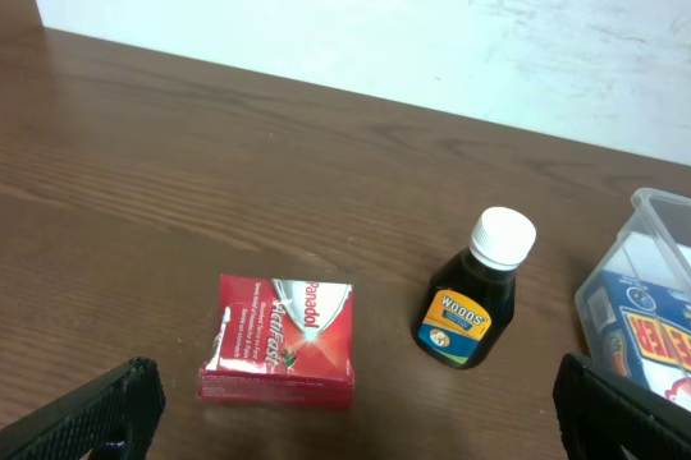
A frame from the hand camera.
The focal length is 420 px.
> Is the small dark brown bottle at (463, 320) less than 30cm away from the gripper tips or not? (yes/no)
yes
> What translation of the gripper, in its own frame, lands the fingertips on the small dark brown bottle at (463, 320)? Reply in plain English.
Shift 6.9cm right, 8.4cm down and 12.8cm forward.
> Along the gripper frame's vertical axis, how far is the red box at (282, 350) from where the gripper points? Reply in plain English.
It's 9.0cm down.
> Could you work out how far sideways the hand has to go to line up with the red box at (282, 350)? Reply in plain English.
Close to 3.7cm left.
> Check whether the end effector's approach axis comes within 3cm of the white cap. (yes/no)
no
